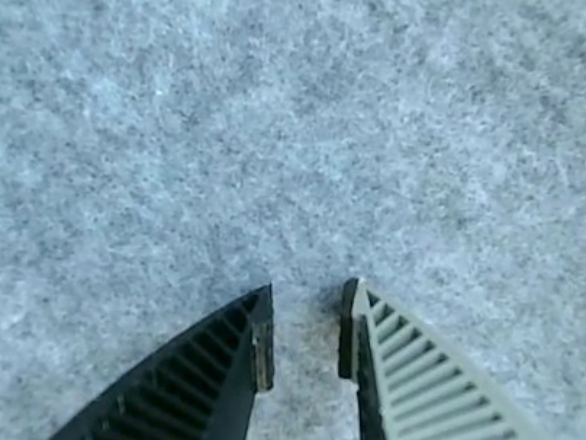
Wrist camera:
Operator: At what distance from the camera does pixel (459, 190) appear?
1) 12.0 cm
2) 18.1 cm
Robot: 1)
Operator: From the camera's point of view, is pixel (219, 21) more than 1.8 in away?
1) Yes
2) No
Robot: 1)
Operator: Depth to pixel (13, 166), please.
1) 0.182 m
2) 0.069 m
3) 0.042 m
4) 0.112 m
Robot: 4)
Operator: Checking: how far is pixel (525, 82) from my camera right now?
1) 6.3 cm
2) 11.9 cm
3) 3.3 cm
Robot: 2)
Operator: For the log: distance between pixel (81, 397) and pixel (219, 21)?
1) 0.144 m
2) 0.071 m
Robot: 2)
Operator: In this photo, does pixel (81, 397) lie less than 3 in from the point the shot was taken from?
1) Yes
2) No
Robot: 2)
